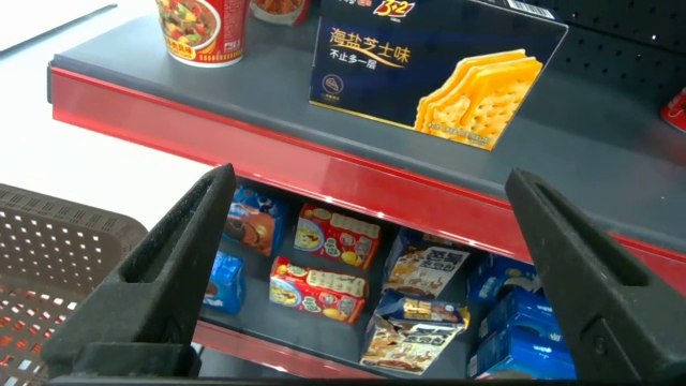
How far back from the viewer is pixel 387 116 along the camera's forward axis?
27.3 centimetres

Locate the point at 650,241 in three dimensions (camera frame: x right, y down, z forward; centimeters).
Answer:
(22.3, 3.4, 25.5)

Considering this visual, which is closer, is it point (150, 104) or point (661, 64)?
point (150, 104)

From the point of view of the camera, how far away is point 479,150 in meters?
0.280

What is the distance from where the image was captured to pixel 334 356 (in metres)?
0.516

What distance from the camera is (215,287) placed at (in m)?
0.488

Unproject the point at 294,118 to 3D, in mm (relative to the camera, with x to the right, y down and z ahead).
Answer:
(-35, -56, 259)

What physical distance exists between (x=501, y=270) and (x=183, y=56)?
53.6cm

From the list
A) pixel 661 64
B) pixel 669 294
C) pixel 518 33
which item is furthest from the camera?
pixel 661 64

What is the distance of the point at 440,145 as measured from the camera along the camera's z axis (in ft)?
0.896

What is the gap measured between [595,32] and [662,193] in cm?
22.5

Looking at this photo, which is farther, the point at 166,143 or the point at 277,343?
the point at 277,343

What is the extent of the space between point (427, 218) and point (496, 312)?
0.374 metres

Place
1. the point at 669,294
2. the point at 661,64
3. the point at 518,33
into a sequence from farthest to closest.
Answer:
the point at 661,64, the point at 518,33, the point at 669,294

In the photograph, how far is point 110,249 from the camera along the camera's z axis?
8.81 inches

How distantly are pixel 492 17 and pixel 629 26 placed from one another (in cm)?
31.4

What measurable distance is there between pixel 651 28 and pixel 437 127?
0.334 metres

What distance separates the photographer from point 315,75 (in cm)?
25.9

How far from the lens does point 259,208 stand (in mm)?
564

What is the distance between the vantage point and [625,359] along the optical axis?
7.3 centimetres

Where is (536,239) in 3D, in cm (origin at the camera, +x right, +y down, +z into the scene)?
(5.9, 1.3, 10.8)

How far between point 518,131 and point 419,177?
13.6 cm

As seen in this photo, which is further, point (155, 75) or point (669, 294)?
point (155, 75)
